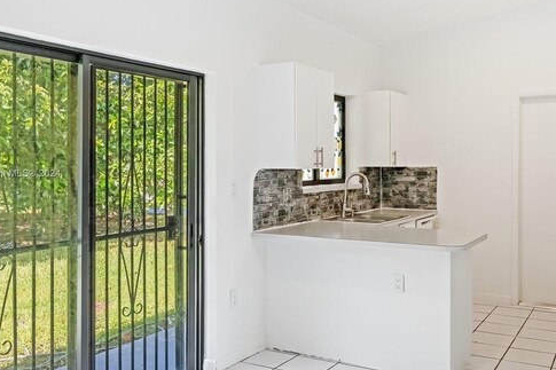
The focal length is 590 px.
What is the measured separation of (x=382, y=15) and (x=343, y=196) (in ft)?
5.37

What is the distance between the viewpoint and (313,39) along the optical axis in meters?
4.79

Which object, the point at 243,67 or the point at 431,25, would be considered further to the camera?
the point at 431,25

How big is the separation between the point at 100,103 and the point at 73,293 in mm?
988

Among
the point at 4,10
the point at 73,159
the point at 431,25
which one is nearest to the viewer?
the point at 4,10

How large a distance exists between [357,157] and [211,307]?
239 cm

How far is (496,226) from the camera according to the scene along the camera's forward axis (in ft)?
18.4

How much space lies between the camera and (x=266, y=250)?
4.27 metres

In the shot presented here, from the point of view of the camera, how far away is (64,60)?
2893 mm

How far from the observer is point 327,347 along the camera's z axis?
13.2ft

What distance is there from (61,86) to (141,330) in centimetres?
146

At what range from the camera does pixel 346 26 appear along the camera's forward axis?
16.9 ft

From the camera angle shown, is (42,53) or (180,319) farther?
(180,319)

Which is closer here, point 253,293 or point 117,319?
point 117,319

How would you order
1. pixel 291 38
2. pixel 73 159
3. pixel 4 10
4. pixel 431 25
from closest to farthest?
pixel 4 10, pixel 73 159, pixel 291 38, pixel 431 25

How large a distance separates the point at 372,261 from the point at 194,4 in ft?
6.45

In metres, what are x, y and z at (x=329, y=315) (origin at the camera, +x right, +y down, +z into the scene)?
(0.35, 0.88, 4.00)

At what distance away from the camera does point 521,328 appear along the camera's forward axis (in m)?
4.75

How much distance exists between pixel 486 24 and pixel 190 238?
12.0 ft

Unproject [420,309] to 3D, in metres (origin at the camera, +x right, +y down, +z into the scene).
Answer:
(0.88, 0.77, 3.66)

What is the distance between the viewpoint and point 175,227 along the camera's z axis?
3636 millimetres

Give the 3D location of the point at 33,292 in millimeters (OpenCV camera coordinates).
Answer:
(-1156, 510, 2805)

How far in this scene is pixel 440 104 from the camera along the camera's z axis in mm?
5849
